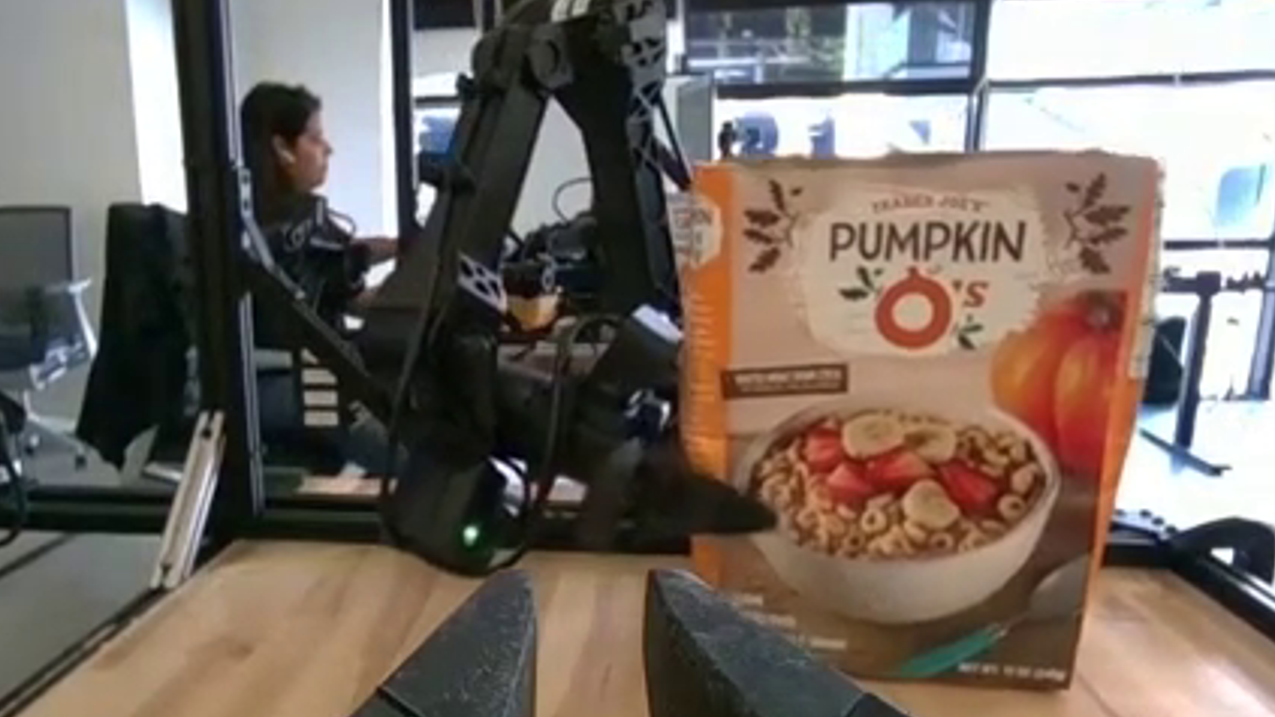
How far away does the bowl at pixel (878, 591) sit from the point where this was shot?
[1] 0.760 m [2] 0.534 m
[2]

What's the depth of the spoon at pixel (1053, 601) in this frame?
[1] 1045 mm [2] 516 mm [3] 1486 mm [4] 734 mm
[2]

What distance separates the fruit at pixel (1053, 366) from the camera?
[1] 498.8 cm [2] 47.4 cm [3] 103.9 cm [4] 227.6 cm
[2]

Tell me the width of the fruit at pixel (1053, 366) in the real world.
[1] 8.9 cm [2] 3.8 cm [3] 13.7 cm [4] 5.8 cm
[4]

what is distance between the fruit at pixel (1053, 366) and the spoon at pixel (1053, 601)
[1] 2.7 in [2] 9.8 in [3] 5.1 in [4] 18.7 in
[3]

